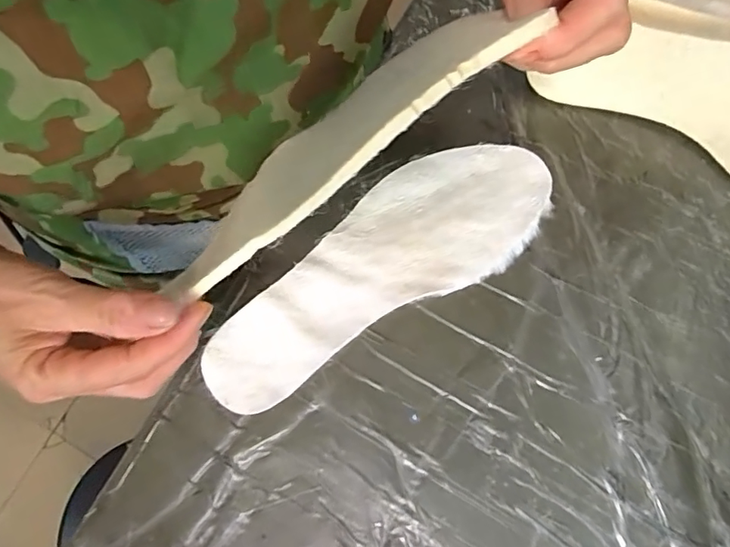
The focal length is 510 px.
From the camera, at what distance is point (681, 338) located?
0.354 metres

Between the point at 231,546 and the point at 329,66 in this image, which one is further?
the point at 231,546

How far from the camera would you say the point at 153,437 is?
0.355 meters

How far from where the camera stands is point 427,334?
36.6 cm

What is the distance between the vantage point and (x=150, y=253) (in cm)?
37.4

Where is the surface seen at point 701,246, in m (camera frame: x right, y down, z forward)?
(0.248, -0.020, 0.371)

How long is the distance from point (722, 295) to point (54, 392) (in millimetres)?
420

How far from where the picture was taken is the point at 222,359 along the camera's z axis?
1.152 ft

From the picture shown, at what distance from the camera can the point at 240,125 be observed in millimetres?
258

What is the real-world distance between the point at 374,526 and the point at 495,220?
22.6 centimetres

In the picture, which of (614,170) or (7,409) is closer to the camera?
(614,170)

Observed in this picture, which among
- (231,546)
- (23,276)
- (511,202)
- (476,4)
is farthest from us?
(476,4)

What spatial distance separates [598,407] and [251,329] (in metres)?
0.244

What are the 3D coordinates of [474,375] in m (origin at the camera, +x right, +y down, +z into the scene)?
(0.077, 0.072, 0.357)

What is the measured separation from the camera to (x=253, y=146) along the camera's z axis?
0.278m

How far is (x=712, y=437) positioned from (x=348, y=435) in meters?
0.244

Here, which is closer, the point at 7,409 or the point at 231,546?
the point at 231,546

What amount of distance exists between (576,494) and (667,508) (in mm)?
57

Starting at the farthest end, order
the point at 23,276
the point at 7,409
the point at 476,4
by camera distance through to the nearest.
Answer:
1. the point at 7,409
2. the point at 476,4
3. the point at 23,276

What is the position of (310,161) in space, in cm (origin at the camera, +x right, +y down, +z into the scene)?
(-2.9, -6.1, 27.7)

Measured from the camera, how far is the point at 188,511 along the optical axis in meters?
0.340

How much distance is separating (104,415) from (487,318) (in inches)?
41.24

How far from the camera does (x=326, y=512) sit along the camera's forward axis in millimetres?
339
